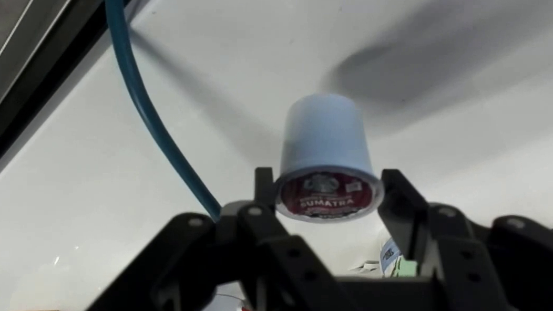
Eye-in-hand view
Q: Along the viewing direction, how far away is the surface at (323, 271)? (Unit: centimetres) Format: JSON
A: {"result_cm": 9.0}
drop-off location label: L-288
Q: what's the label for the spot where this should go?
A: L-288
Q: distance between the point at pixel (326, 135) and the surface at (523, 132)? (Unit: centimetres) Format: JSON
A: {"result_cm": 17.5}
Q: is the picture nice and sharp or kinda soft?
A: a bit soft and blurry
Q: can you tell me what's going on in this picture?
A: a black gripper is holding a white pod with a dark red lid above a white surface, with a blue-green cable off to the left.
Q: How far does the camera sit from the point at pixel (326, 135)? (Unit: centimetres) Format: JSON
A: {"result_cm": 16.5}
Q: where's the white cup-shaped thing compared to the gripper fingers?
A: between them
